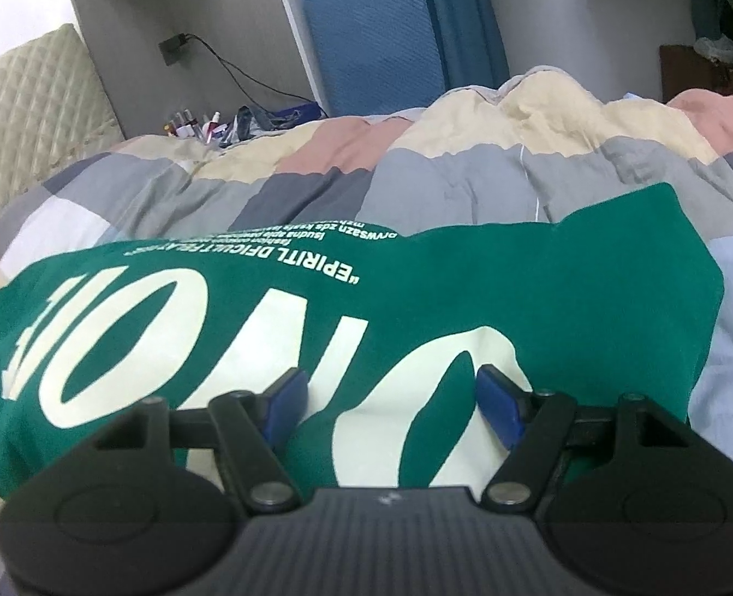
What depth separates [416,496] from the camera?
5.8cm

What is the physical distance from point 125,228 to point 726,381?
70.2 centimetres

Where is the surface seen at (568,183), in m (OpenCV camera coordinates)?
(0.184, -0.104, 0.328)

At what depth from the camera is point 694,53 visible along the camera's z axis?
1.147 metres

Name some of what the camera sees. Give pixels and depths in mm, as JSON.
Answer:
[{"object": "patchwork quilt", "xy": [439, 160], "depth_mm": 435}]

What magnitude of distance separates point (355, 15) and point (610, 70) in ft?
4.767

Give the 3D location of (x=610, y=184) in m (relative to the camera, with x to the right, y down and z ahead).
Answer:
(0.219, -0.102, 0.308)

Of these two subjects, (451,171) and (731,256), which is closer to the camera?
(731,256)

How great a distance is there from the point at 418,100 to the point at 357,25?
1.081ft

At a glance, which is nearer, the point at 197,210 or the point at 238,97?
the point at 197,210

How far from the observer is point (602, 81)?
1666 millimetres

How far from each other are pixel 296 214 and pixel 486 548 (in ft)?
1.509

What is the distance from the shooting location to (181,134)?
119.7 centimetres

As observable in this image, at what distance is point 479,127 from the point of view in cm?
46.5

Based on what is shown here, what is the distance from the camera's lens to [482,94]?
534mm

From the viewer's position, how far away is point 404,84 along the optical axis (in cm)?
119.4

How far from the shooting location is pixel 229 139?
1190mm

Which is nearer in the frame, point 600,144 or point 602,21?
point 600,144
